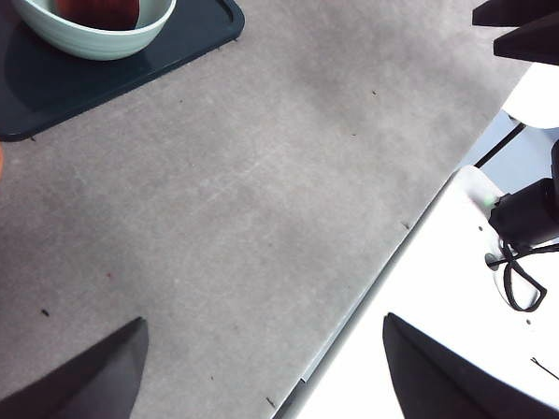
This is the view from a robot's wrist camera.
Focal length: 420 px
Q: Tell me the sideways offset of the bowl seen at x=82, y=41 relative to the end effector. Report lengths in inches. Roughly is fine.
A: Roughly 5 in to the left for the bowl seen at x=82, y=41.
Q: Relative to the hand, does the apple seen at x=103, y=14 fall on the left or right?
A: Left for the apple seen at x=103, y=14.
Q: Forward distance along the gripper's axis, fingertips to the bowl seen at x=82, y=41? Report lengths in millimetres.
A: Approx. 210 mm.
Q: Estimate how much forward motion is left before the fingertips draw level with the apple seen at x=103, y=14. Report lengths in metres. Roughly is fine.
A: 0.24 m forward.
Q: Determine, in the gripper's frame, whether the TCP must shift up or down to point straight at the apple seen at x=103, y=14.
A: To aim directly at the apple seen at x=103, y=14, the end effector must shift, in its own frame, up.
